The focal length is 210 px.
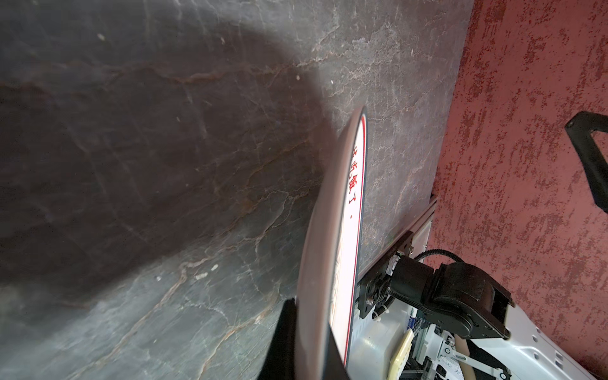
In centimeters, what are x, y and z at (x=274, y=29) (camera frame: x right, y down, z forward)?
(-1.6, -8.6, 12.3)

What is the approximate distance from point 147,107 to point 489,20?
66.5 cm

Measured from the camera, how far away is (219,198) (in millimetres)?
122

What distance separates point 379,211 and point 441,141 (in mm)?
296

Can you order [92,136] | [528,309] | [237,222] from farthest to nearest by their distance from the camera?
1. [528,309]
2. [237,222]
3. [92,136]

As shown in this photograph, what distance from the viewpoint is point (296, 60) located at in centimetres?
14.0

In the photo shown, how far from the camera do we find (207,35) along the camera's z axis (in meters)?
0.100

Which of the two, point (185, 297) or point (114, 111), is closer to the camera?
point (114, 111)

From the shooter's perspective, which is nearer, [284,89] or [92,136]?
[92,136]

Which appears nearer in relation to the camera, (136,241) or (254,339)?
(136,241)

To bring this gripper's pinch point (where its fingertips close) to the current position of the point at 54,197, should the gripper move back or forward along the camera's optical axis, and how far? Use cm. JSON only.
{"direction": "back", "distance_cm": 1.9}

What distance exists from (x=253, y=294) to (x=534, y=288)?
2.257 feet

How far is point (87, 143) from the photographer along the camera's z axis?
0.261ft

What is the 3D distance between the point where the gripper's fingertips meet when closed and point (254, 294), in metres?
0.078

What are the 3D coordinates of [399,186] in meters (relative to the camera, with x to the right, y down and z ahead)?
(0.159, -0.003, 0.349)

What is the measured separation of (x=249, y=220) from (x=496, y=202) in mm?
623

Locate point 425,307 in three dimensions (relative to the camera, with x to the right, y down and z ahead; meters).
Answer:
(0.173, 0.155, 0.299)

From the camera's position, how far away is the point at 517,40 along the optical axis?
432 millimetres

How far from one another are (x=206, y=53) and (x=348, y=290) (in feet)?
0.574

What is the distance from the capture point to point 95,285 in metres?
0.091

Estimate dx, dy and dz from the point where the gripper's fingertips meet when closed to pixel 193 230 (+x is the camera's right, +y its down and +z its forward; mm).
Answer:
(-59, -29, 20)

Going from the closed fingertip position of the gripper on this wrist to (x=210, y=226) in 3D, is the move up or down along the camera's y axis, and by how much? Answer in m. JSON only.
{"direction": "up", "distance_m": 0.030}

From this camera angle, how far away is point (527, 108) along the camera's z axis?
443 mm

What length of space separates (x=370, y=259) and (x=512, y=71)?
48.7cm

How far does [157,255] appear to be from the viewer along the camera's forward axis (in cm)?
10.5

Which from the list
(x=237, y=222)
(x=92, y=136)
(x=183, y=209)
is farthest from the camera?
(x=237, y=222)

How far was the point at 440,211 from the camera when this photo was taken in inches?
23.65
